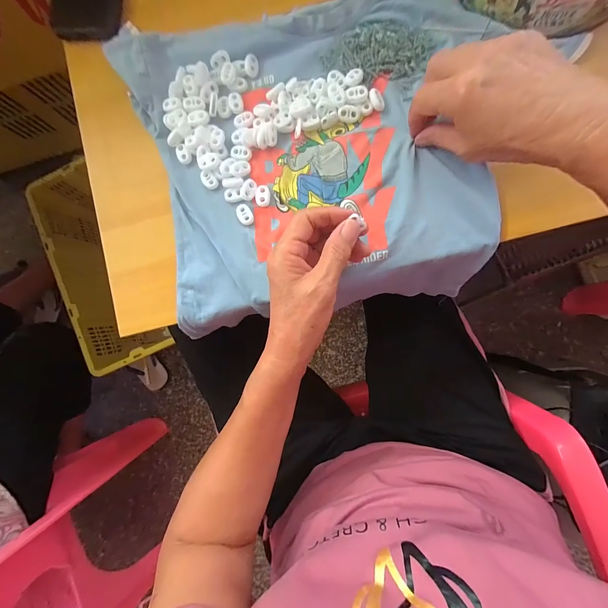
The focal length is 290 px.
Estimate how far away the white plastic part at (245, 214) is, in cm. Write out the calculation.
Edge pixels: (245, 203), (245, 225)
True span ≈ 2.3 cm
Span in pixels = 225 − 203 = 22 px
Distance from the camera = focal length × true span ÷ span in pixels = 290 × 2.3 ÷ 22 = 30.3 cm
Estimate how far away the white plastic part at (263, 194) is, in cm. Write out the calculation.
Edge pixels: (262, 185), (262, 207)
True span ≈ 2.3 cm
Span in pixels = 207 − 185 = 22 px
Distance from the camera = focal length × true span ÷ span in pixels = 290 × 2.3 ÷ 22 = 30.3 cm
